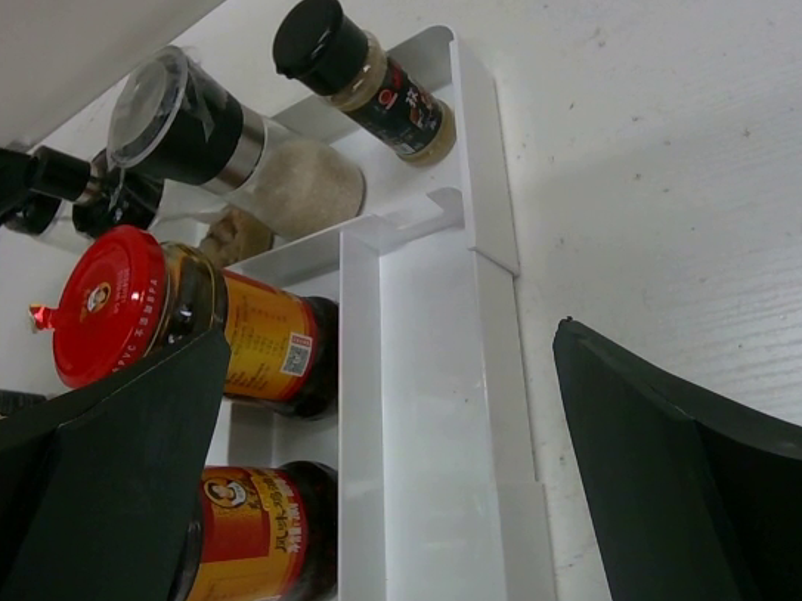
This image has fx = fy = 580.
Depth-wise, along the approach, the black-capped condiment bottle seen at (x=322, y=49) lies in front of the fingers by 0.151 metres.
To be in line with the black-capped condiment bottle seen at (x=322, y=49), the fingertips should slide 0.031 metres left.
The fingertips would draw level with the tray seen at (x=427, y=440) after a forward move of 0.031 metres.
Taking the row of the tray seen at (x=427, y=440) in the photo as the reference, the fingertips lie above it.
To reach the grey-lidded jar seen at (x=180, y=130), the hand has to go left.
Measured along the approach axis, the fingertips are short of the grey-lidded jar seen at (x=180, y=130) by 0.131 metres.
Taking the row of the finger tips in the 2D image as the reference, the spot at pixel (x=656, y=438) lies below it.
